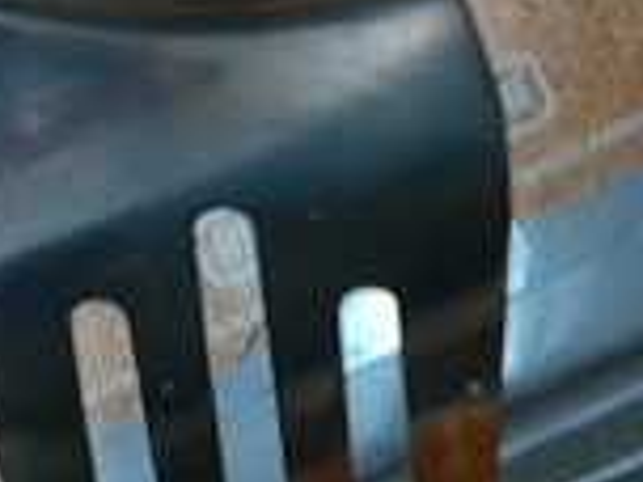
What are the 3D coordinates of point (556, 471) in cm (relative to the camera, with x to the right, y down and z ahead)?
(3.3, 3.2, 17.8)

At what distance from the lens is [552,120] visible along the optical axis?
25.1cm

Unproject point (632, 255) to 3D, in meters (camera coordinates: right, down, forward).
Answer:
(0.045, 0.002, 0.185)

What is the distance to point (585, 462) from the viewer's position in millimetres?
177

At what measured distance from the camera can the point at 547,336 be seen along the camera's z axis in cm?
18.8

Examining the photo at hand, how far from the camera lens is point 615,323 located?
0.18 meters

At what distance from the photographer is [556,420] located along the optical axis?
0.18 meters

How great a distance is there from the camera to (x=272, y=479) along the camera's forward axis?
199 mm

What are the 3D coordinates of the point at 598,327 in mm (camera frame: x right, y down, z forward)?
(40, 13, 186)

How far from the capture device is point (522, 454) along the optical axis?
181 millimetres

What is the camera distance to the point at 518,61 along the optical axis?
25.0cm

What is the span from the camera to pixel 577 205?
0.19m
